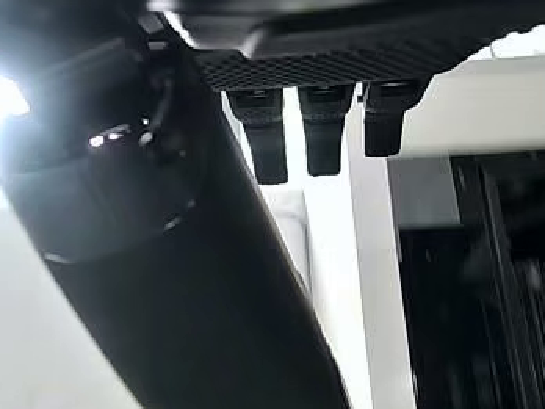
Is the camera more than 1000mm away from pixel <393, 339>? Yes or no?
No.
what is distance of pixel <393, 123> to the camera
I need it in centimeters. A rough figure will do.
14cm.
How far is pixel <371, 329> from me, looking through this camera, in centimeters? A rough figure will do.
43cm.
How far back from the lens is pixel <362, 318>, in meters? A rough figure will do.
0.43m.
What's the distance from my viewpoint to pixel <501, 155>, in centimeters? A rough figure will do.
50cm.
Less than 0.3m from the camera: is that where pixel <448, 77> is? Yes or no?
No.
